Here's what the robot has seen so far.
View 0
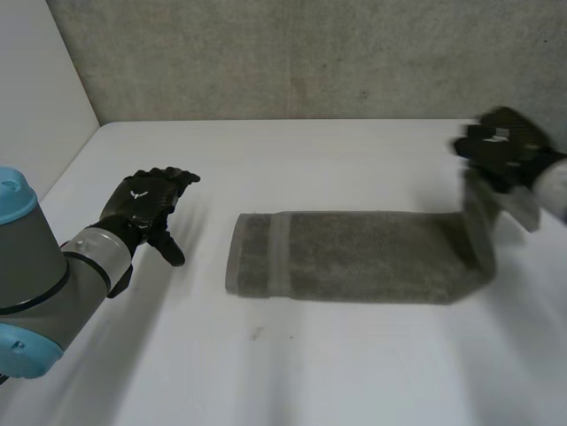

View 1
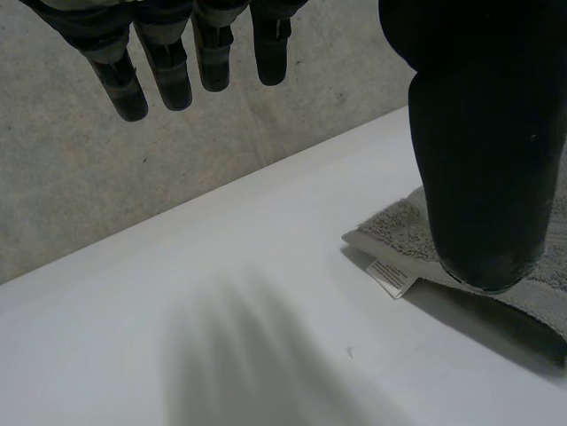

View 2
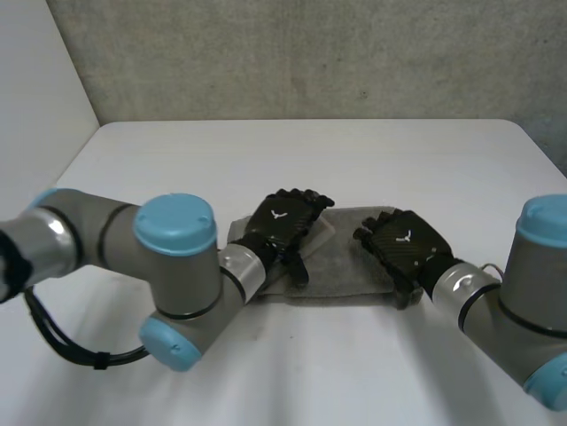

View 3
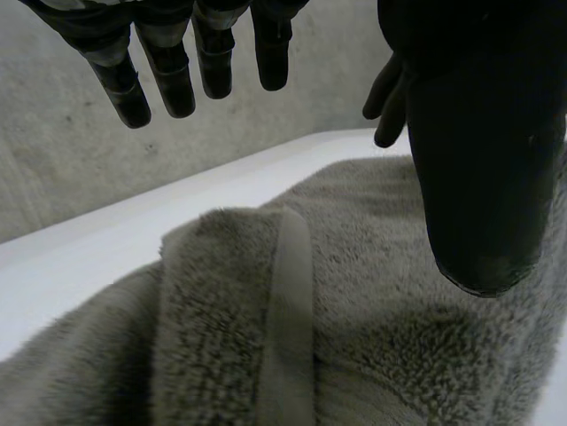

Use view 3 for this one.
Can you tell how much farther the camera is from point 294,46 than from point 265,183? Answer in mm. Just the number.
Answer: 296
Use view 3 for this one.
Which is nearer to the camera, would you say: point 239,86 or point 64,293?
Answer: point 64,293
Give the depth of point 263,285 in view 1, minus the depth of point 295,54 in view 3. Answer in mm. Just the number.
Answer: -455
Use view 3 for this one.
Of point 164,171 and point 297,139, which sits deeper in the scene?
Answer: point 297,139
